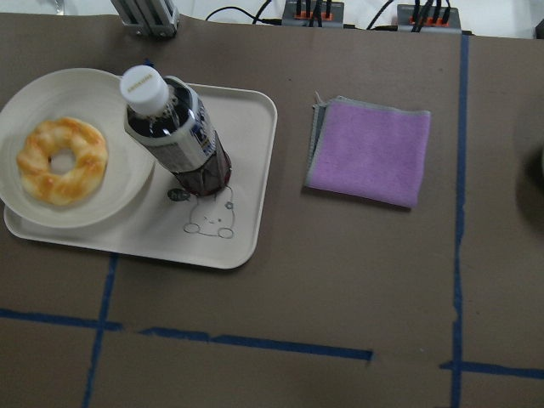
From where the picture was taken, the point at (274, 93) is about 499 mm away.
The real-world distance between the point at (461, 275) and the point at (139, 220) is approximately 375 mm.
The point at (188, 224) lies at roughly 466 mm from the camera.
